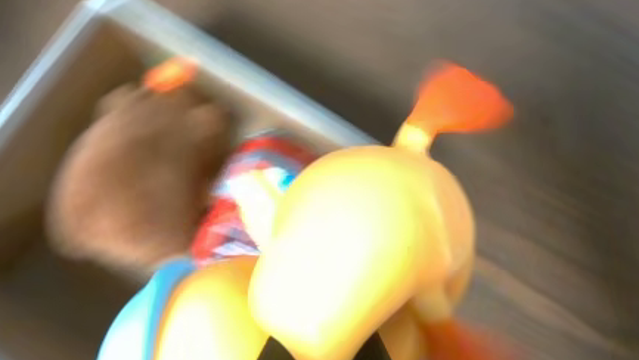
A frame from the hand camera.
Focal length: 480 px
Tell me the distance from the viewpoint to point (604, 351).
[A] 50.1 centimeters
[B] 32.1 centimeters
[C] 13.2 centimeters
[D] 20.6 centimeters
B
Camera-to-point (177, 158) range?
[A] 28.7 centimeters
[B] 16.8 centimeters
[C] 83.1 centimeters
[D] 48.8 centimeters
A
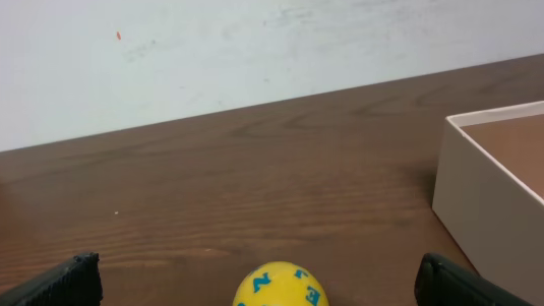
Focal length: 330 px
Tell me the distance from the viewpoint to point (390, 208).
[A] 34.2 centimeters
[B] 65.4 centimeters
A
Camera-to-point (137, 3) range?
[A] 50.6 centimeters
[B] 18.6 centimeters
[C] 30.7 centimeters
A
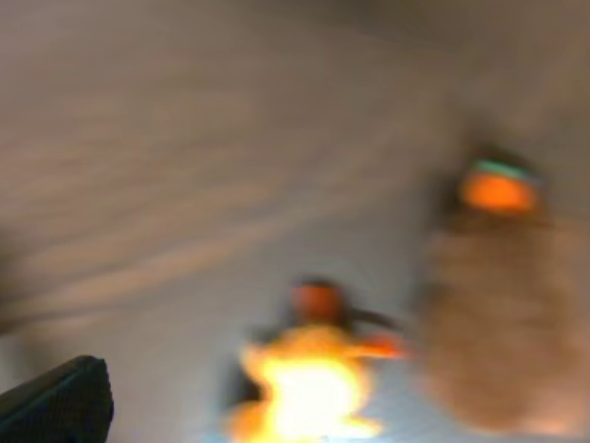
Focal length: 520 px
Tell me the distance from the viewpoint to point (225, 203).
[A] 14.4 centimeters
[B] 30.6 centimeters
B
Camera-to-point (576, 306) range?
[A] 28.0 centimeters
[B] 81.7 centimeters
[C] 47.9 centimeters
A
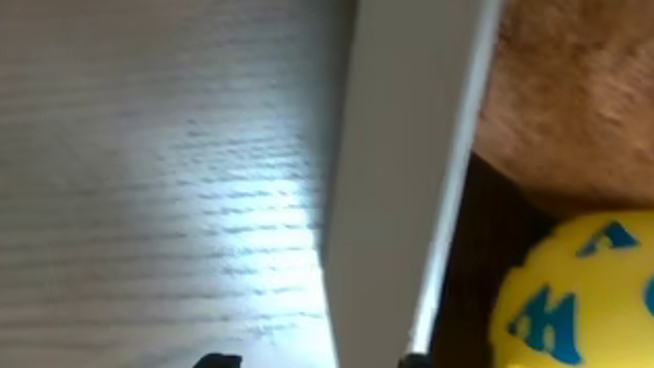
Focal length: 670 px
Tell me the distance from the viewpoint to point (181, 307).
[A] 108.9 centimeters
[B] 22.8 centimeters
[C] 238.3 centimeters
[D] 49.8 centimeters
B
Camera-to-point (133, 315) range?
[A] 39.3 centimeters
[B] 68.2 centimeters
[C] 22.7 centimeters
[D] 13.1 centimeters
C
